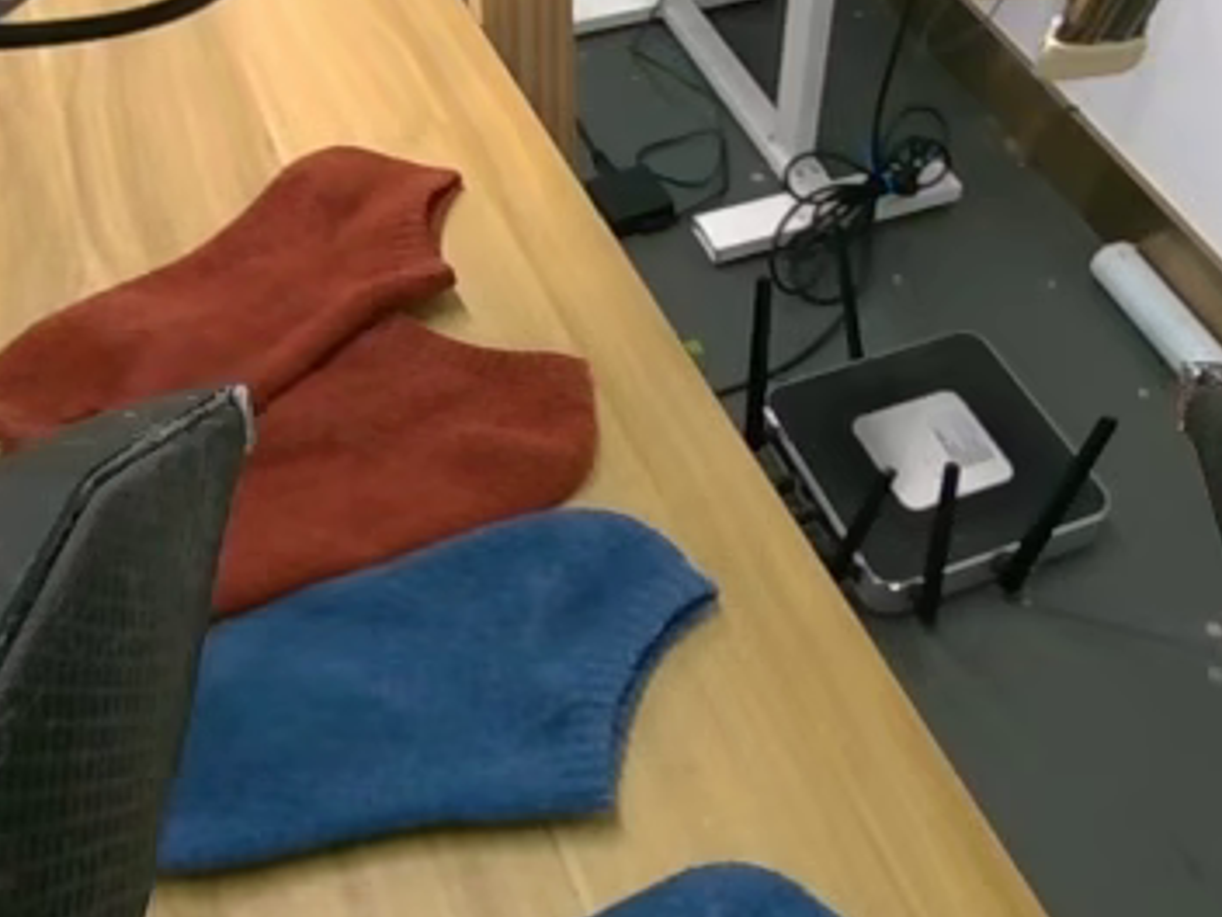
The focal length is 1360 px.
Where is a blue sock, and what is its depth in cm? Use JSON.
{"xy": [449, 686], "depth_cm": 36.8}
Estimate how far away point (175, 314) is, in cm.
46.5
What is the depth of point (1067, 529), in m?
1.10
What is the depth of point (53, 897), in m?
0.07
